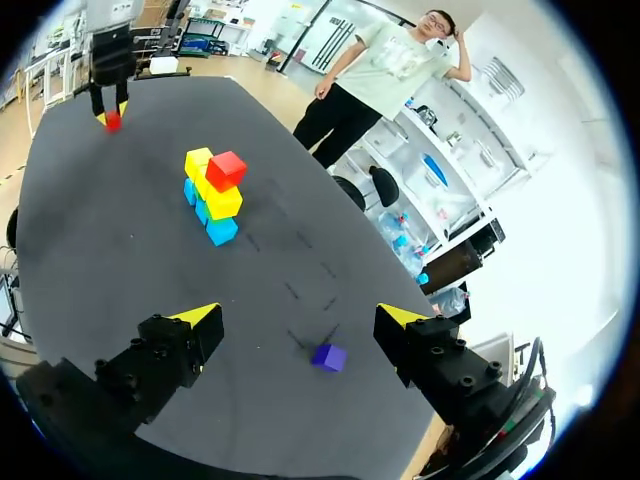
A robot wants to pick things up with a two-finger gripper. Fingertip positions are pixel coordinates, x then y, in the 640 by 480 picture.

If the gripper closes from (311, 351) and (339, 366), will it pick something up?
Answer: Yes

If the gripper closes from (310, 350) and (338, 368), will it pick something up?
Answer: Yes

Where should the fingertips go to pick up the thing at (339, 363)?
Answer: [[319, 333], [330, 382]]

